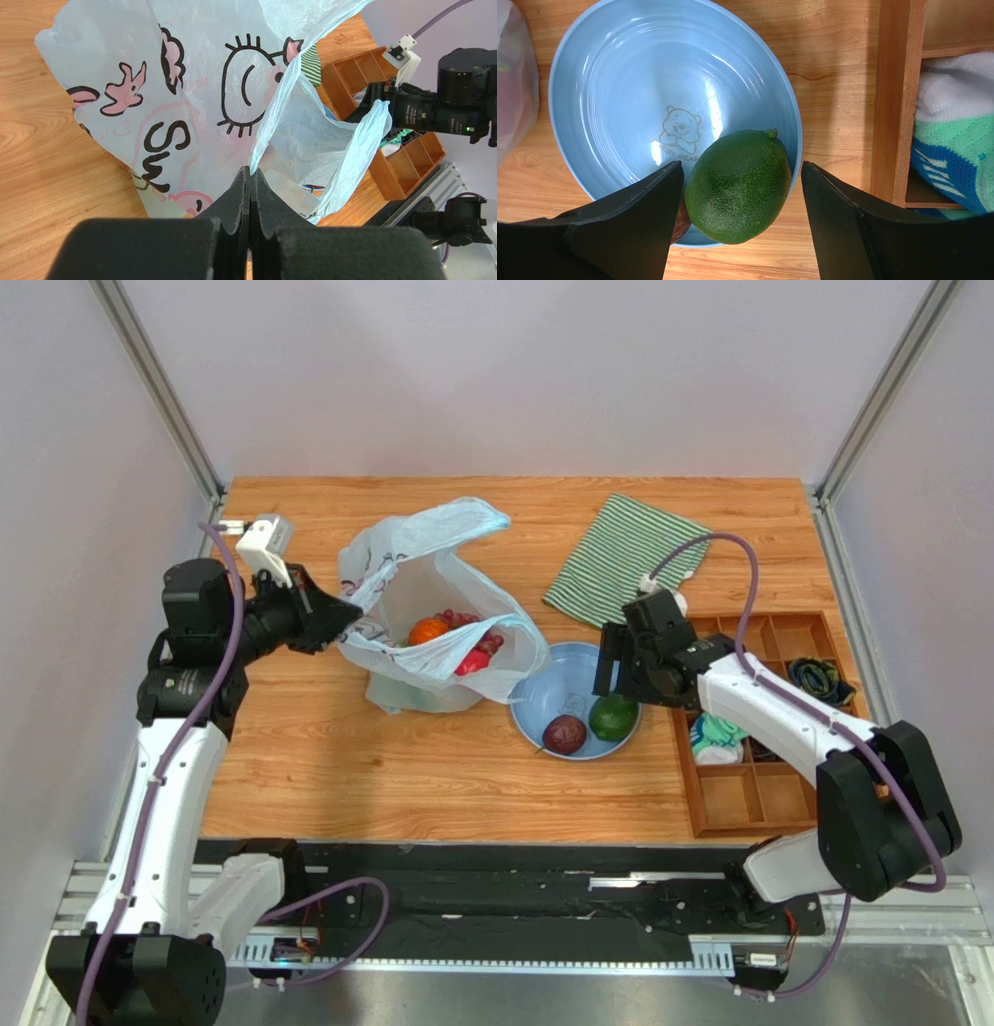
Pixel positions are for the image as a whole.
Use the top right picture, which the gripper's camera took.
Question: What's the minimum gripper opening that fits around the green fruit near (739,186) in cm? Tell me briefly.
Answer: Probably around 7.0 cm.

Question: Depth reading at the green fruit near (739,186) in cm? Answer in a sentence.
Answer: It's 14.4 cm away.

